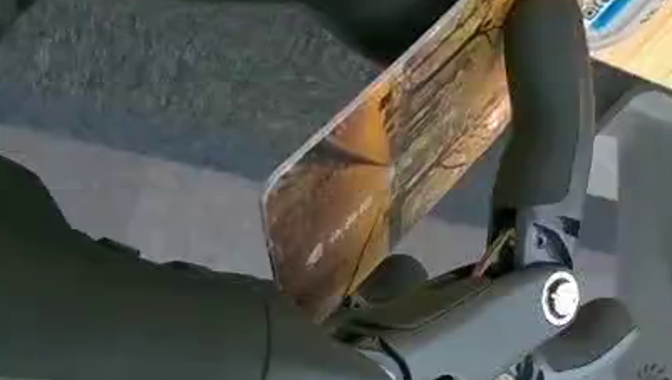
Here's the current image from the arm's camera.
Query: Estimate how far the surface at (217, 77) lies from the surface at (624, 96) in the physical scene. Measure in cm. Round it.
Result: 76
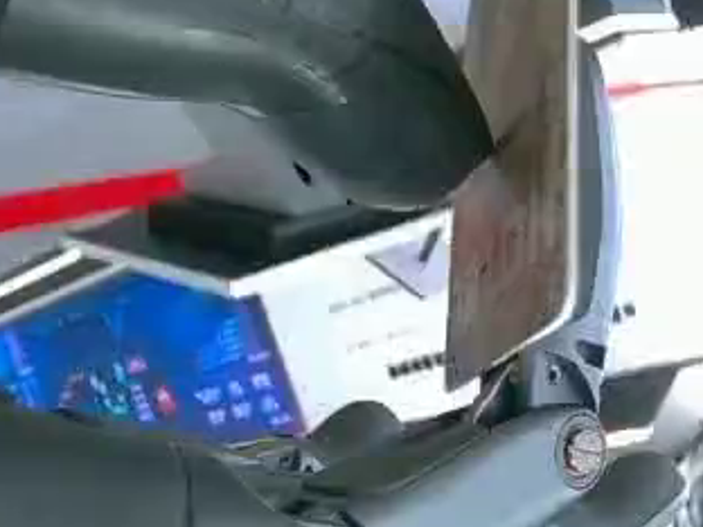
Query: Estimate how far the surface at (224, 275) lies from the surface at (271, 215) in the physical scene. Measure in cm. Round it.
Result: 13
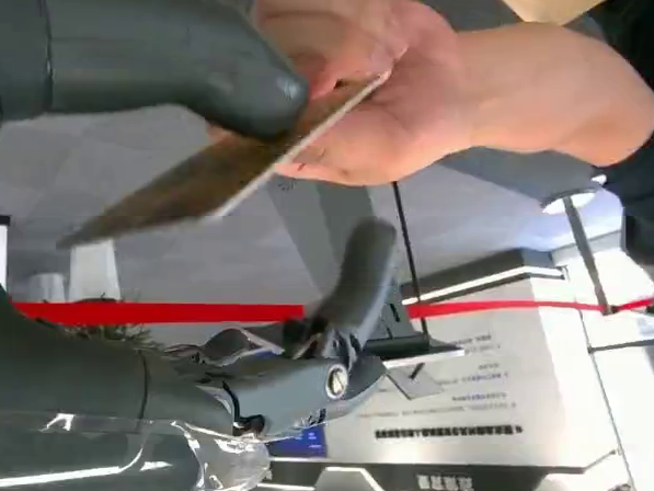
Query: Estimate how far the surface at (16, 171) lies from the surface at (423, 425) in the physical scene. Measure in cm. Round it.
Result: 533
